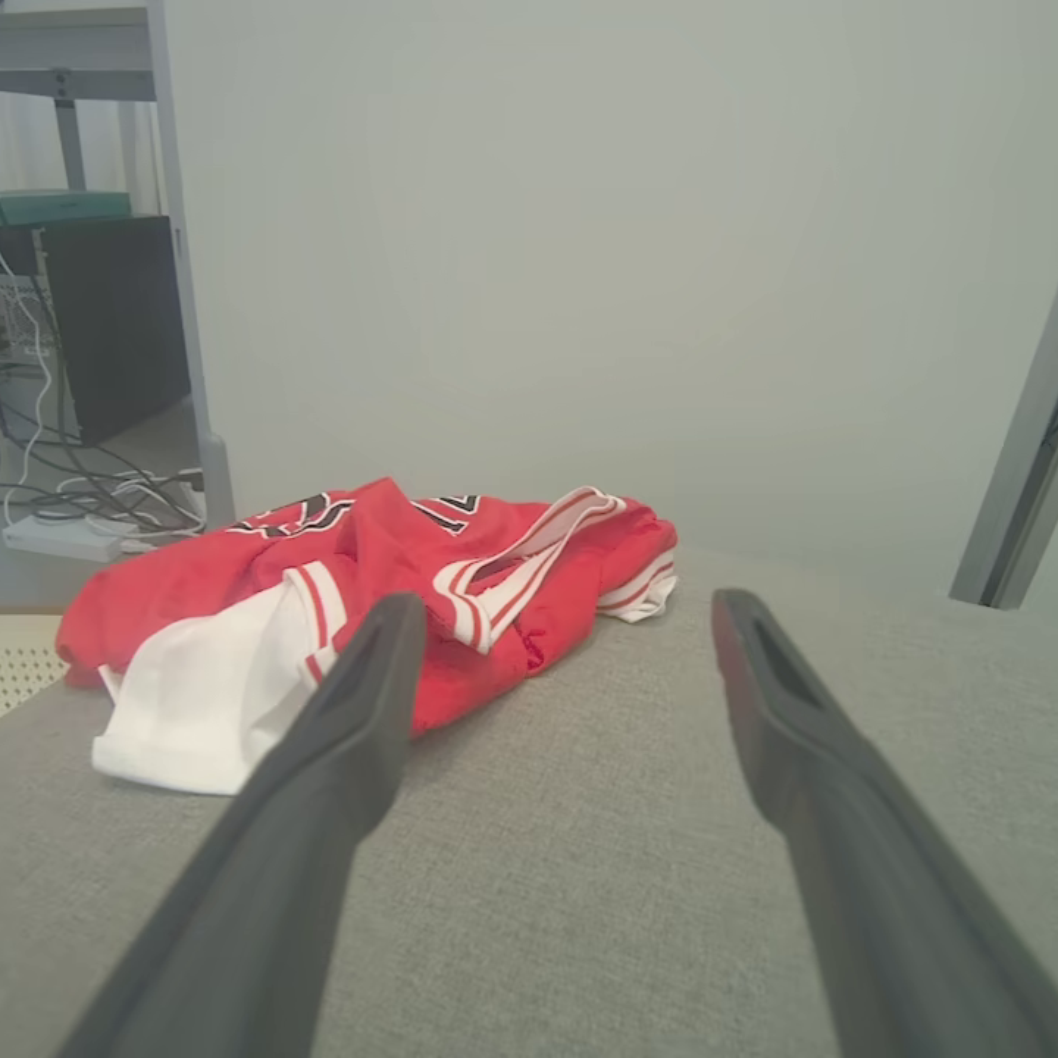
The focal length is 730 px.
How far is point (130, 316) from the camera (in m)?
1.65
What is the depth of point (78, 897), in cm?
22.5
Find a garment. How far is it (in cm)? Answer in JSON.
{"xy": [210, 626], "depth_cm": 31.0}
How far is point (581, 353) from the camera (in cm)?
75.1
